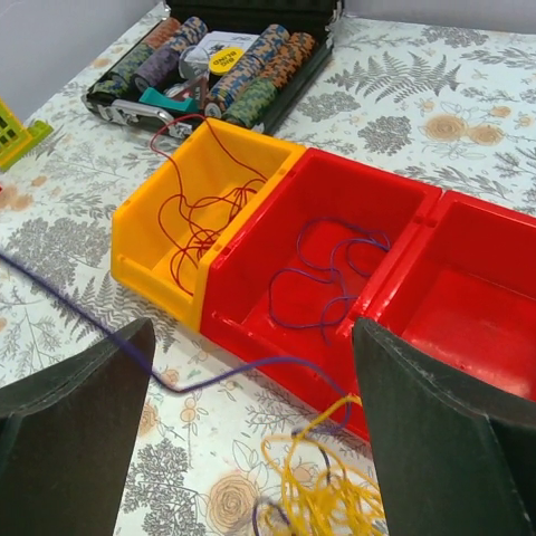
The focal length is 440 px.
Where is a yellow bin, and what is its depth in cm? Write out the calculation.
Position in the image: (147, 259)
Opposite edges: (142, 295), (241, 128)
Span in pixels = sqrt((241 - 142)^2 + (295 - 128)^2) = 194 px
Physical span: about 18.0 cm
Depth = focal length * physical span / span in pixels = 440 * 18.0 / 194 = 40.8 cm
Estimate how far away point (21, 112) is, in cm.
72.3
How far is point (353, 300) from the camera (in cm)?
37.3
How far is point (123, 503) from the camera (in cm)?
33.0
